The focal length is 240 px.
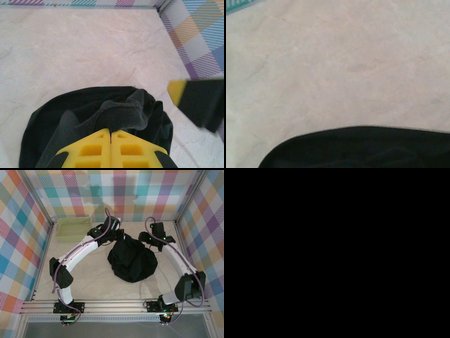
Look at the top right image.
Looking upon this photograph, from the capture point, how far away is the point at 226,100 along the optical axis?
1.448 ft

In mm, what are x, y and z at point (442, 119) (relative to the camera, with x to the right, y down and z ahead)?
(124, 41, 271)

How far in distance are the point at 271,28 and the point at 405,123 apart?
29.4cm

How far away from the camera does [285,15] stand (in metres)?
0.445

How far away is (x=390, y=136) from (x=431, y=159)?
0.189ft

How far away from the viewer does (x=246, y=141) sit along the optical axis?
392 mm

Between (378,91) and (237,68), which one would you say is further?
(237,68)

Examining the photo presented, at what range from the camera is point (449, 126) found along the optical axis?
0.870 feet

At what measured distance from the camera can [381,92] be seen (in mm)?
318

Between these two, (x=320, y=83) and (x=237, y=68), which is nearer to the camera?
(x=320, y=83)

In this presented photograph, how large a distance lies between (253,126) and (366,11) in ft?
0.826

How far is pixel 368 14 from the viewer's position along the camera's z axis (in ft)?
1.207

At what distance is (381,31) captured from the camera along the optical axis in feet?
1.144

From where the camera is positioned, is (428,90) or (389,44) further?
(389,44)

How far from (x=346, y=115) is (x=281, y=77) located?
0.137 m

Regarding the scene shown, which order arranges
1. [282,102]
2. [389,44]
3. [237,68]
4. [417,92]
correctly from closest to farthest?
[417,92] < [389,44] < [282,102] < [237,68]

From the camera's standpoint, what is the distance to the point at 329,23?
15.55 inches

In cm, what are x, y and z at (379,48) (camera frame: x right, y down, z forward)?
(5.8, -4.9, 34.1)

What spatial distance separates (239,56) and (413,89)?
321 mm

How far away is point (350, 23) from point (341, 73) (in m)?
0.081

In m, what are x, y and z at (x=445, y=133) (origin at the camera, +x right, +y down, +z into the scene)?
(0.121, 0.055, 0.254)

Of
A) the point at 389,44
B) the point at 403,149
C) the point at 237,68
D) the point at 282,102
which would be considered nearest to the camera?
the point at 403,149

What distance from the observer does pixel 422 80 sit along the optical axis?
0.978ft
